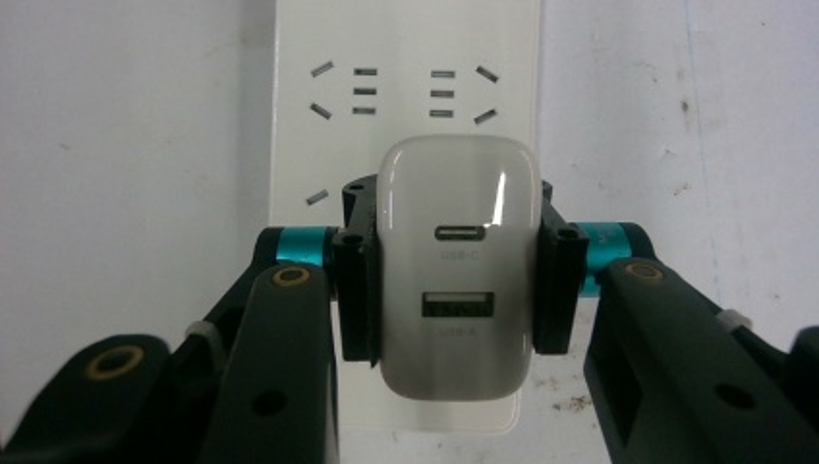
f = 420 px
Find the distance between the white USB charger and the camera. ~7.5 cm.
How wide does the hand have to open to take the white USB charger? ~2.7 cm.
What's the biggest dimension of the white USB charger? ~4.8 cm.
